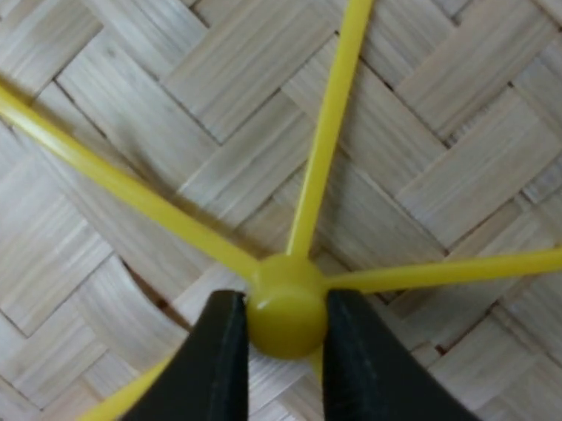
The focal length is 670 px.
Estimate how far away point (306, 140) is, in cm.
12.0
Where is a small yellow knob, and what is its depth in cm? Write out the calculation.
Location: (287, 318)
Opposite edges: (287, 256), (287, 359)
Apparent size = 359 - 256 = 103 px
True size ≈ 1.7 cm
Distance = focal length * true size / apparent size = 670 * 1.7 / 103 = 11.1 cm
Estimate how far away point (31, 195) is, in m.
0.13
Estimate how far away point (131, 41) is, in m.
0.12
